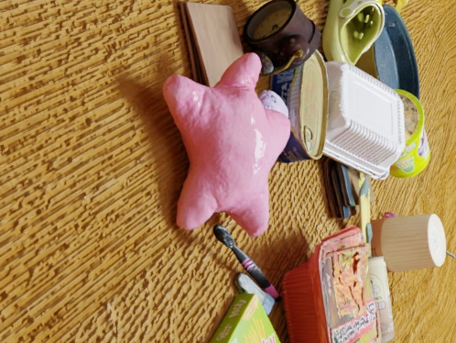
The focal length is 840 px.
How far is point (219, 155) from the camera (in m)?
0.832
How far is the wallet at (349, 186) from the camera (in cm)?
119.2
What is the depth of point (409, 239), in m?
1.218
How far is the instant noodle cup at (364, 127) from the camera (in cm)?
114.9
